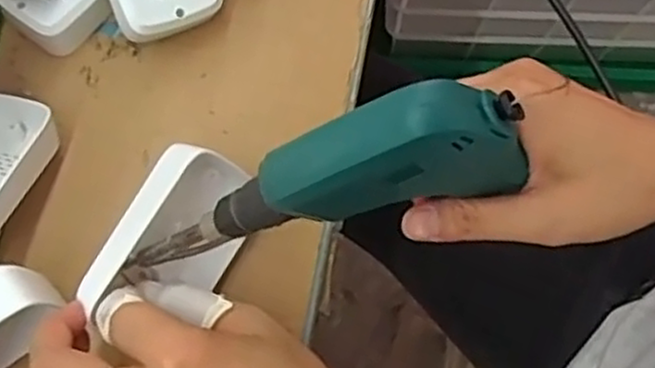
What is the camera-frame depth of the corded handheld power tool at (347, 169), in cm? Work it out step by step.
Opposite edges: (120, 267), (530, 171)
Physical span across the line of sight ~ 17.3 cm
Span in pixels = sqrt((530 - 120)**2 + (267 - 171)**2) = 421 px
Focal length ~ 740 px
Depth = focal length * physical span / span in pixels = 740 * 17.3 / 421 = 30.4 cm
